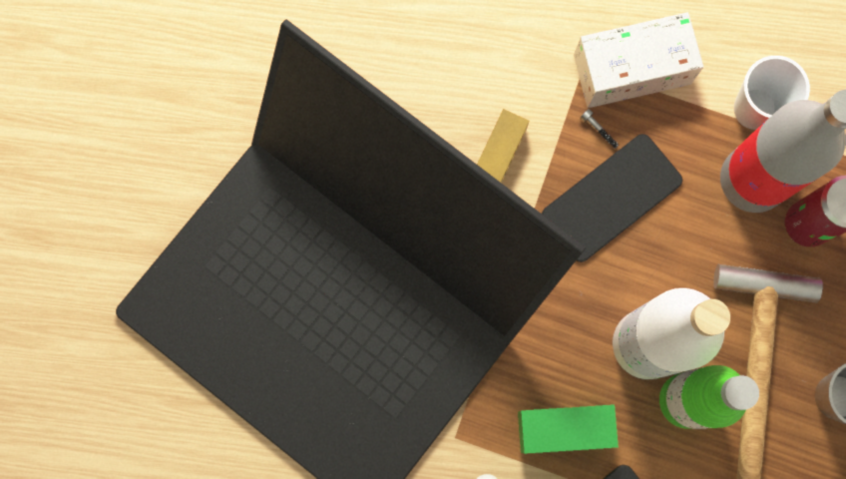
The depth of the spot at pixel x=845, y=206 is 1.22 metres.
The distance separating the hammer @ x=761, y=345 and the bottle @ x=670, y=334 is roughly 0.24 metres.
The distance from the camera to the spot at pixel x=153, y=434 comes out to 1.31 metres.
